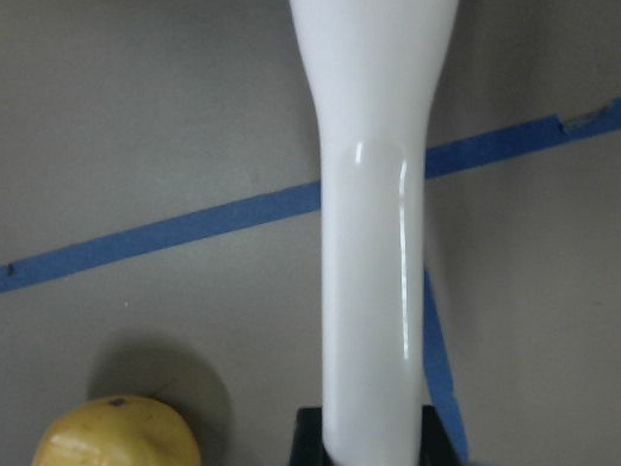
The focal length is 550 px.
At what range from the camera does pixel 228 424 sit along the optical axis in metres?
0.22

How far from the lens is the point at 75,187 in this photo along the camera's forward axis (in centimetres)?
18.7

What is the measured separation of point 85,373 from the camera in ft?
0.71

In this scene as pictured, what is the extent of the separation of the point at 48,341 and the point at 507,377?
0.17 m

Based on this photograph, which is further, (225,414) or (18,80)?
(225,414)

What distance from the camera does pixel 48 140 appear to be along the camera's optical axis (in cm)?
18.1

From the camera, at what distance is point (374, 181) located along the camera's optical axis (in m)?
0.12

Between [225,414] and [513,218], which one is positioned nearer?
[513,218]

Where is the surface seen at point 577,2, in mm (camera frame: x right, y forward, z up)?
(77, 157, 67)

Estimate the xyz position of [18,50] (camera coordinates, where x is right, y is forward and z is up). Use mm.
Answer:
(-89, 171, 56)

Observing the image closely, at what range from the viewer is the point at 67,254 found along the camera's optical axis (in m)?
0.20

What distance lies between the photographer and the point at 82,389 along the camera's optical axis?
0.22m

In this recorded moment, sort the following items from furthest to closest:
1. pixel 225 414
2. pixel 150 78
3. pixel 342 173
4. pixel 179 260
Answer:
pixel 225 414 → pixel 179 260 → pixel 150 78 → pixel 342 173

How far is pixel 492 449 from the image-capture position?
0.22m

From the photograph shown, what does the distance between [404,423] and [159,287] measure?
108 mm

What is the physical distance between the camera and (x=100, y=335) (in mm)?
208

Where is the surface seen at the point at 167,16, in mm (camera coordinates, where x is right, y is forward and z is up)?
(-42, 165, 64)

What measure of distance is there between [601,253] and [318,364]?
0.11 metres

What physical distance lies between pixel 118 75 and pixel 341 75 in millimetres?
86

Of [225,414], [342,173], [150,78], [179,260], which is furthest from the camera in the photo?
[225,414]

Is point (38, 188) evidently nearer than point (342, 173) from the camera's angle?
No

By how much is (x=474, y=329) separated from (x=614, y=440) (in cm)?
7.9

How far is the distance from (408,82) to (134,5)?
0.09 metres
